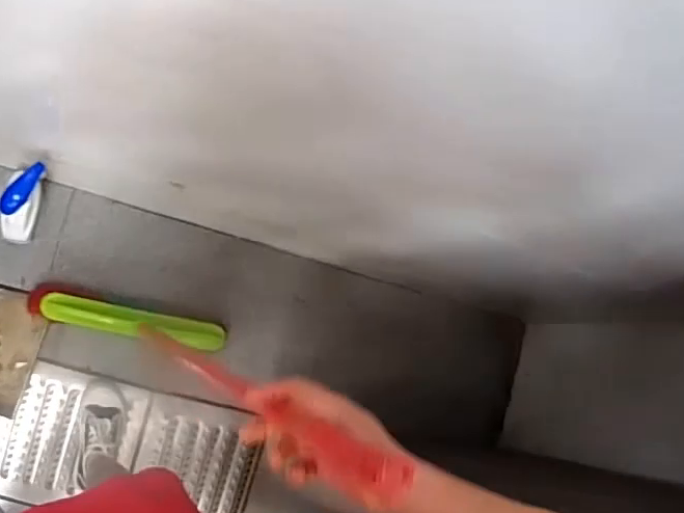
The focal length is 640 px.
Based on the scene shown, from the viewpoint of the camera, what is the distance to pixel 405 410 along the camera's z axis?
5.308 ft

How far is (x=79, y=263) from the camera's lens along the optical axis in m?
1.189

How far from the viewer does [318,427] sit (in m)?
0.457

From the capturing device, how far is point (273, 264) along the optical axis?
4.931 ft

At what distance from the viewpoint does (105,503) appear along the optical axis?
2.504 ft

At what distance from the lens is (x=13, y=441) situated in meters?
1.123

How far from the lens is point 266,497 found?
4.446 feet

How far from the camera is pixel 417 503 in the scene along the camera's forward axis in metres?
0.443
